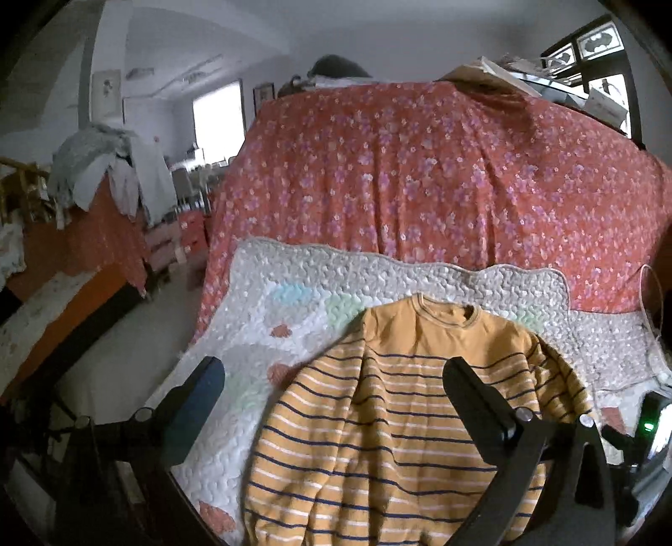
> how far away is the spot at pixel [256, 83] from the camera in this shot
Around 373.0 cm
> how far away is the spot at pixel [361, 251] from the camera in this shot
Around 56.1 cm
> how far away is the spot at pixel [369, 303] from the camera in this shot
Around 54.6 cm
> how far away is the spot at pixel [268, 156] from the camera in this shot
Around 59.3 cm
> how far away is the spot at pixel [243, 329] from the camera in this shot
Around 53.3 cm
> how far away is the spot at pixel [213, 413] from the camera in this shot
Around 33.2 cm
